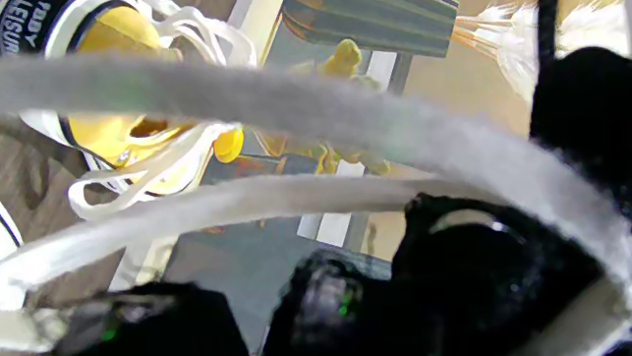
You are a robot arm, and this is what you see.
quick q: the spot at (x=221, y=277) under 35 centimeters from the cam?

Nope

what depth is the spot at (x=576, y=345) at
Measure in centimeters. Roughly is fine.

7

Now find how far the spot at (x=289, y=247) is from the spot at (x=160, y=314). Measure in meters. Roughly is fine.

0.44

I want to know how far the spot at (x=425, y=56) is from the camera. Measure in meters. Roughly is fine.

0.61

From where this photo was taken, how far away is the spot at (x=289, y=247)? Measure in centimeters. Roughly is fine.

51

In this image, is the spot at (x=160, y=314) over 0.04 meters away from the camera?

Yep

